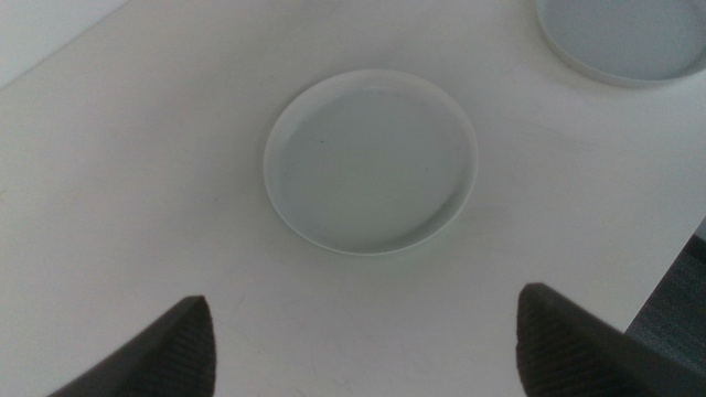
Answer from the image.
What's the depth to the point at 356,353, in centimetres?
38.1
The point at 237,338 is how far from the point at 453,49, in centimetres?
35.5
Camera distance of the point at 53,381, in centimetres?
38.9
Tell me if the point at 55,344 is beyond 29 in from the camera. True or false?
false
